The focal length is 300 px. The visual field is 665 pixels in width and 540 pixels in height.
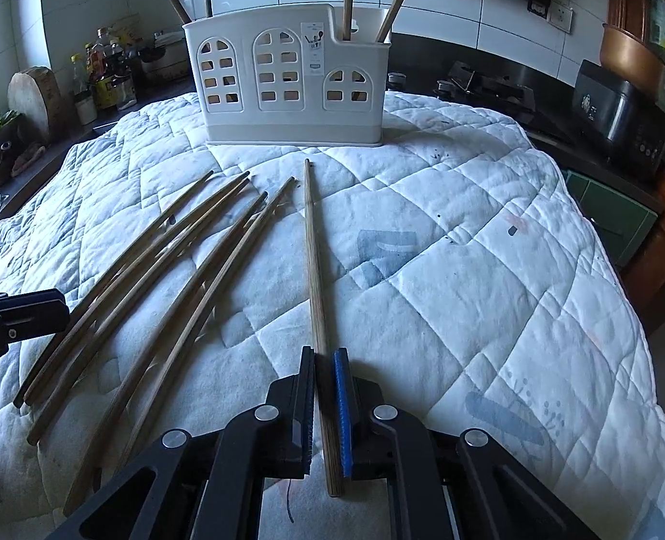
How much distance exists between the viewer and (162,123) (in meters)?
0.366

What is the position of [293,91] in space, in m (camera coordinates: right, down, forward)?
(-0.034, -0.165, 0.236)

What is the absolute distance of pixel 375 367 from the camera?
5.01 inches

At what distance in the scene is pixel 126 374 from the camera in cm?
11.7

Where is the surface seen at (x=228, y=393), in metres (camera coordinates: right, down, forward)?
(-0.045, 0.054, 0.116)

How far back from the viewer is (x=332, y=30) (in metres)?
0.188

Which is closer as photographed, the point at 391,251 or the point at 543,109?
the point at 391,251

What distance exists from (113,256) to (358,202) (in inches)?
7.22

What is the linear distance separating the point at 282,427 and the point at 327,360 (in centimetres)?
5.4

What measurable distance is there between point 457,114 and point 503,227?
0.267 metres

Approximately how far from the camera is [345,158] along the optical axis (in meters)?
0.256

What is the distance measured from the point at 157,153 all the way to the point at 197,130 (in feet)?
0.207

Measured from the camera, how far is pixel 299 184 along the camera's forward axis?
0.225 m

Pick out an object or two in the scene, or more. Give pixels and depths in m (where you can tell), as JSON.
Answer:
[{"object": "white quilted cloth", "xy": [465, 243], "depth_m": 0.183}, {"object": "plastic window-pattern holder", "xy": [292, 80]}]

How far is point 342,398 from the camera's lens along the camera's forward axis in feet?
0.290

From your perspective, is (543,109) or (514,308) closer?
(514,308)

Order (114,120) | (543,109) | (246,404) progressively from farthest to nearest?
1. (543,109)
2. (114,120)
3. (246,404)

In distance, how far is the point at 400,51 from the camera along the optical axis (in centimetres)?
74.8
